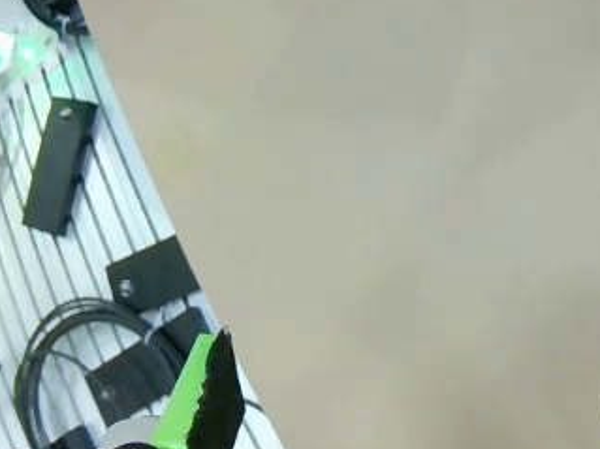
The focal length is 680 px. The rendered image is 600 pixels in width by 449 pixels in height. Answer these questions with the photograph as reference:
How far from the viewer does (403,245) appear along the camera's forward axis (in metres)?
0.43

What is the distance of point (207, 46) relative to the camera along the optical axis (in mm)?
510

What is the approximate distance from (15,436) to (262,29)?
1.824ft

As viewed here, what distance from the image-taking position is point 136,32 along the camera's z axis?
21.24 inches

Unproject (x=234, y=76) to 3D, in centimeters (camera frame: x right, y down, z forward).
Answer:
(-5.0, -10.9, 49.7)

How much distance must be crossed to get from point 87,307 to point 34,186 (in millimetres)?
159

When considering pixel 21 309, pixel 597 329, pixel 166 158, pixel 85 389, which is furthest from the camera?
pixel 21 309

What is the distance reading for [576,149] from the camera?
15.59 inches

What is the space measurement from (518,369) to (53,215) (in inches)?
20.61

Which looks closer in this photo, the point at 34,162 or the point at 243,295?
the point at 243,295

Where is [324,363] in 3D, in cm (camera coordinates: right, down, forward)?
(1.5, 9.2, 44.5)

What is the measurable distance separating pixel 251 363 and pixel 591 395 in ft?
0.74

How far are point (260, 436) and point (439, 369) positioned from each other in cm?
26.2

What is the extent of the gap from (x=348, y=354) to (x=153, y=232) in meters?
0.31

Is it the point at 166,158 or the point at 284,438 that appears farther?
the point at 166,158

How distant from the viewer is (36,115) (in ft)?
2.53

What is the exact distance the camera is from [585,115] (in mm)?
395

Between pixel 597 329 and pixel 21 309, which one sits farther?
pixel 21 309

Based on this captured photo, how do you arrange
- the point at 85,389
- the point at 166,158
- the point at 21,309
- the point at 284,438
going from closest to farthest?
the point at 284,438 < the point at 166,158 < the point at 85,389 < the point at 21,309

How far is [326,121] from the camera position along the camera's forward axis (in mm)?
463

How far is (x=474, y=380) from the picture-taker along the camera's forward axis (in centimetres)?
40.5

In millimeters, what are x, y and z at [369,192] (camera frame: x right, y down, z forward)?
(45, -21, 446)

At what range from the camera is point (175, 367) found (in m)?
0.63
